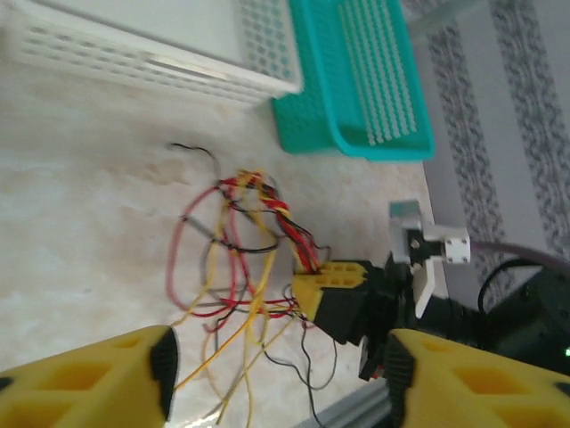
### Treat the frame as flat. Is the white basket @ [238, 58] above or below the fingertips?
above

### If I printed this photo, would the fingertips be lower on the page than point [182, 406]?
no

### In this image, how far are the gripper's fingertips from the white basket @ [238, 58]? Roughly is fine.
40 cm

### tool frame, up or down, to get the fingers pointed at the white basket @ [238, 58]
up

